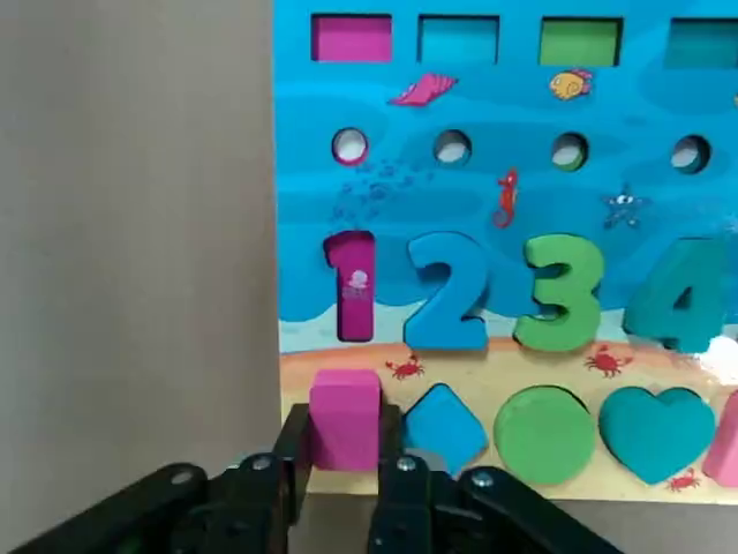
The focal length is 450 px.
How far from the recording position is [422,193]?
14.3 cm

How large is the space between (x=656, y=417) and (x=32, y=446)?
0.231 m

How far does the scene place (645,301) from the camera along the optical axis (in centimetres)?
14.7

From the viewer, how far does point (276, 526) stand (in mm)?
100

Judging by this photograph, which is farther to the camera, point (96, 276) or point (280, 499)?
point (96, 276)

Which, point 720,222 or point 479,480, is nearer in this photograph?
point 479,480

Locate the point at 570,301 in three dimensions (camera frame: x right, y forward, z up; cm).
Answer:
(6.5, 14.6, -0.6)

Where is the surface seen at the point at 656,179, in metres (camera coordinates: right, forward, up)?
(0.092, 0.142, 0.033)

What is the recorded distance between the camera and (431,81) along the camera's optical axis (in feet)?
0.448

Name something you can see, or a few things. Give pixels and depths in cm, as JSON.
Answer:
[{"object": "pink block", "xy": [344, 403], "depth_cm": 14.6}]

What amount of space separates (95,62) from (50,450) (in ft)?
0.470

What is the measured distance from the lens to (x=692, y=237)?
146 millimetres

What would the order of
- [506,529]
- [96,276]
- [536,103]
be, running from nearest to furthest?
[506,529] < [536,103] < [96,276]

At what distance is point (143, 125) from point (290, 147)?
51mm

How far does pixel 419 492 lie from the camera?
0.096 metres

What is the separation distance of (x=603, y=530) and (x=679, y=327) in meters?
0.087

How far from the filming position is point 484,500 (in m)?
0.095

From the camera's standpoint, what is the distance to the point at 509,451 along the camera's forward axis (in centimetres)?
15.9
